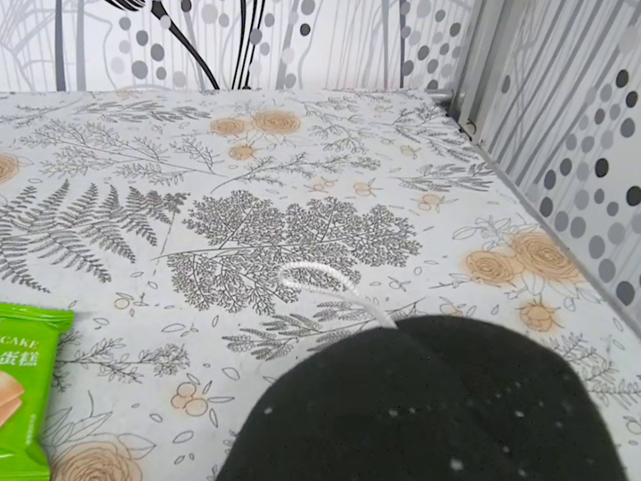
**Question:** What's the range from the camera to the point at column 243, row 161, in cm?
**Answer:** Maybe 37.3 centimetres.

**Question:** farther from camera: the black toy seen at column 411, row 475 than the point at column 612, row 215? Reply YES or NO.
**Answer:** NO.

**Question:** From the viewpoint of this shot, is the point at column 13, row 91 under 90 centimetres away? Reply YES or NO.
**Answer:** YES.

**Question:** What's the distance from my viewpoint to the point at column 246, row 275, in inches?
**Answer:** Around 11.2 inches.

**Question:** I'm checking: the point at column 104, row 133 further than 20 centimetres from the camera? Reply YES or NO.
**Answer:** YES.

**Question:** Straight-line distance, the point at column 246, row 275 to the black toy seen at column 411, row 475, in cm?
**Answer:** Straight line: 18.9 centimetres.

